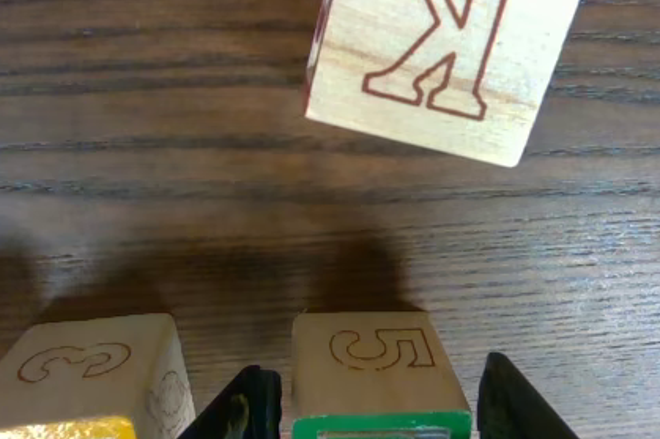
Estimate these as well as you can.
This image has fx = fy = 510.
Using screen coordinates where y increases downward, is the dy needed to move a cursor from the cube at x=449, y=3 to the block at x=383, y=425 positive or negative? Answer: positive
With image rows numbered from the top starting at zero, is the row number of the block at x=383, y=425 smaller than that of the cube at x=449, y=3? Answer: no
